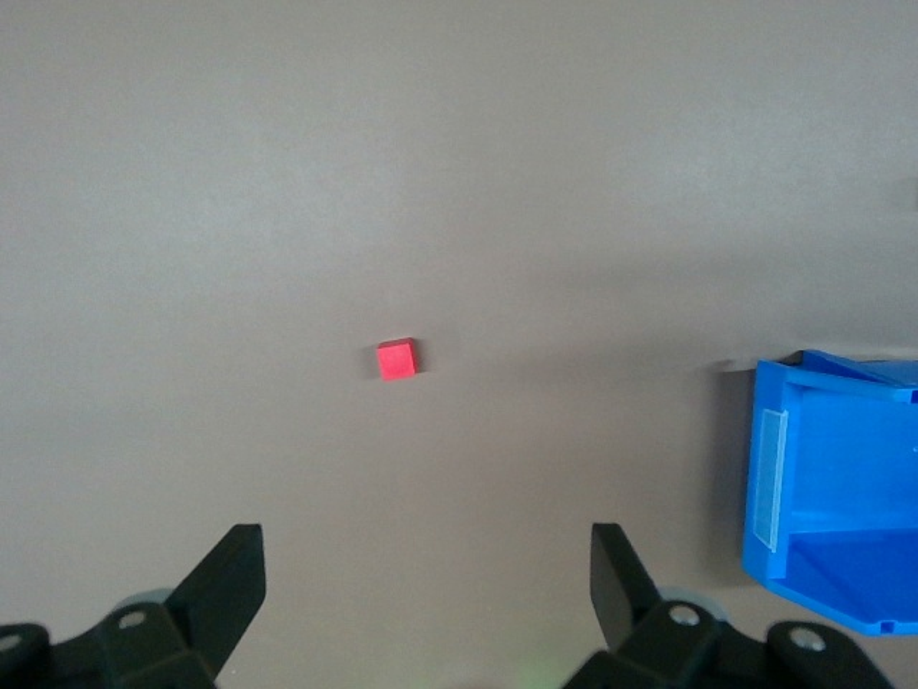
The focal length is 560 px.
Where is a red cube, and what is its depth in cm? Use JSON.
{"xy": [396, 355], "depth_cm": 57.7}
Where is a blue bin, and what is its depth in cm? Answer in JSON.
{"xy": [829, 538], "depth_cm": 63.6}
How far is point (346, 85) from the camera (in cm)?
54.8
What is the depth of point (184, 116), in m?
0.555
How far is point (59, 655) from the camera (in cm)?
10.1
